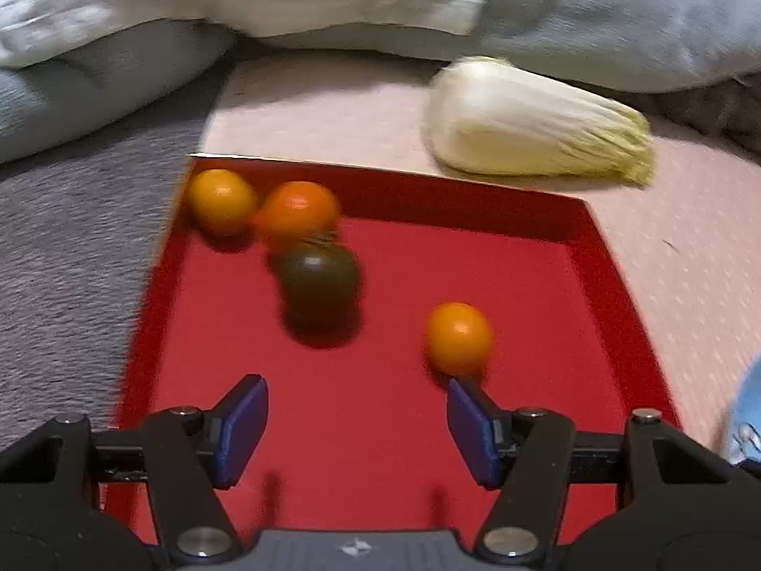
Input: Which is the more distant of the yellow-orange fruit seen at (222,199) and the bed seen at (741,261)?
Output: The bed
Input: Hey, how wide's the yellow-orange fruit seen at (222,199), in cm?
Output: Approximately 3.8 cm
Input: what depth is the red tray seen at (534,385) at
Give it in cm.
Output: Approximately 24.5 cm
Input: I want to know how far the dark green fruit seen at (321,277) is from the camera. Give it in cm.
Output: Approximately 22.7 cm
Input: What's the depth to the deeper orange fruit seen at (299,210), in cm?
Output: Approximately 24.9 cm
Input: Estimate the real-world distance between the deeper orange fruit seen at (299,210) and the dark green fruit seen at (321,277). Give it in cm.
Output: Approximately 4.0 cm
